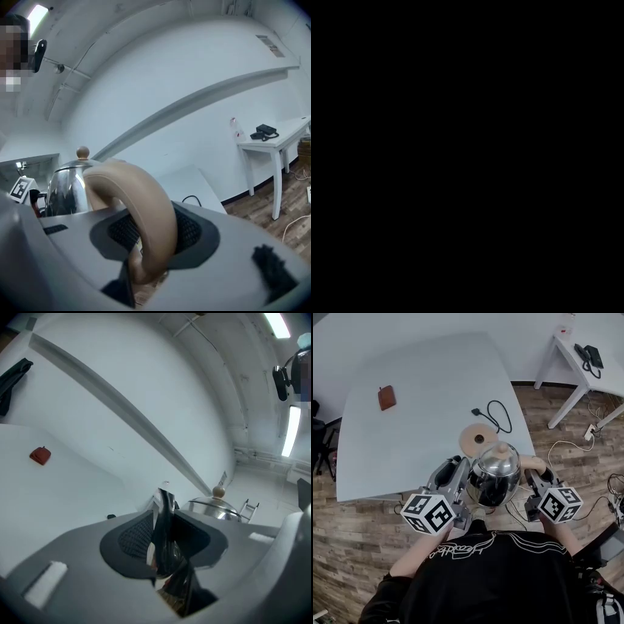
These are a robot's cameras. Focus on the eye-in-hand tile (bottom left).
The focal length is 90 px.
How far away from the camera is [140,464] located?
118.5 centimetres

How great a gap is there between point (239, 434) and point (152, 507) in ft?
9.00

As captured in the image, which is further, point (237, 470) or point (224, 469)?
point (237, 470)

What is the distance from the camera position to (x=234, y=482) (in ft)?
8.29

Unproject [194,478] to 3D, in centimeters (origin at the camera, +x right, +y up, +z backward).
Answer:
(80.7, -21.1, -178.0)

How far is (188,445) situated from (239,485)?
2.70 metres

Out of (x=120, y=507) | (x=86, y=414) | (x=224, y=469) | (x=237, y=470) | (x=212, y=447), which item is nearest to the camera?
(x=120, y=507)

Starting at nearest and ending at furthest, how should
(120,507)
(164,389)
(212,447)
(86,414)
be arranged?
(120,507)
(86,414)
(164,389)
(212,447)

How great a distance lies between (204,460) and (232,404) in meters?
1.42

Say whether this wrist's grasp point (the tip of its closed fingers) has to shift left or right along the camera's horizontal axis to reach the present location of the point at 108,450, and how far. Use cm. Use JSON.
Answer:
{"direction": "left", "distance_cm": 54.6}

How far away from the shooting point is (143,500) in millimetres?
1351

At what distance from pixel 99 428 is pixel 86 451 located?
29.0cm

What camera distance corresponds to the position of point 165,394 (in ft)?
3.07

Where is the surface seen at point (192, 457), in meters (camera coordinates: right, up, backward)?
(0.603, 0.184, -1.399)

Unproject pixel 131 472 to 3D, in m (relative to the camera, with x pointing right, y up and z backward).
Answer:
(-0.312, -0.050, -1.152)

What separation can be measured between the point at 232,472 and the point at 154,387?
11.450 feet

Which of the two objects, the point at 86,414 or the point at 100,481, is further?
the point at 86,414

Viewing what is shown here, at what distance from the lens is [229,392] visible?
3.788 feet

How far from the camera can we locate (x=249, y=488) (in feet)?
6.65

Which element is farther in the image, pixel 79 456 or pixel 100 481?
pixel 79 456

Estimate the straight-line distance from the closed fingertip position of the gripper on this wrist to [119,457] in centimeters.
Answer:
104.8

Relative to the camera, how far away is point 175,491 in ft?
5.27

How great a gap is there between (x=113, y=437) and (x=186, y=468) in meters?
1.25

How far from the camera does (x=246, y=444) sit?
1792 mm

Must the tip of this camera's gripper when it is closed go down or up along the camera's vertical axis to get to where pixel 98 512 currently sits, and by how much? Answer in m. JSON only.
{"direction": "down", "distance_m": 0.143}

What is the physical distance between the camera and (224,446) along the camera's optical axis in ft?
6.18

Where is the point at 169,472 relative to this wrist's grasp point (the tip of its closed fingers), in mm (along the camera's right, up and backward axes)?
(206, -11, -1328)
